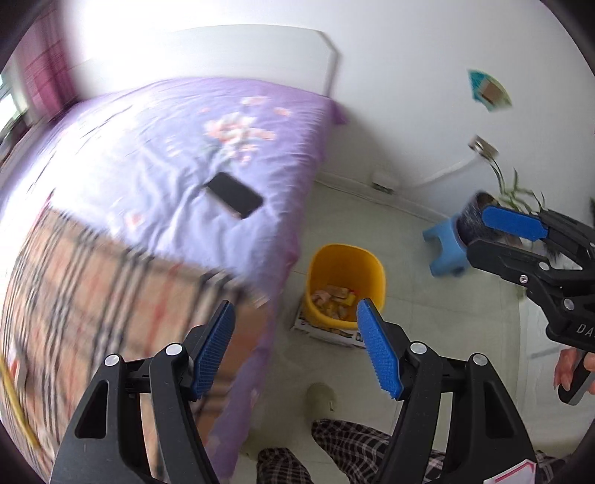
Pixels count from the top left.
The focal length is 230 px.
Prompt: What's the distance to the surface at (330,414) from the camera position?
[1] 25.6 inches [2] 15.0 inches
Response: 1

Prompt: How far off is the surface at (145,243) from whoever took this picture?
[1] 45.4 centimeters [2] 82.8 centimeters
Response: 1

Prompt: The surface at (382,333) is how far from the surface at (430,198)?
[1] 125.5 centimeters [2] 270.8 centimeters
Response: 1

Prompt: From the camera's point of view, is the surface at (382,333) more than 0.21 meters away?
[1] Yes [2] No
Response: 2

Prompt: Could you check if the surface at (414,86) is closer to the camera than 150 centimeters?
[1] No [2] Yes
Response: 2

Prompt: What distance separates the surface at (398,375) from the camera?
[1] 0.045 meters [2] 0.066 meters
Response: 2

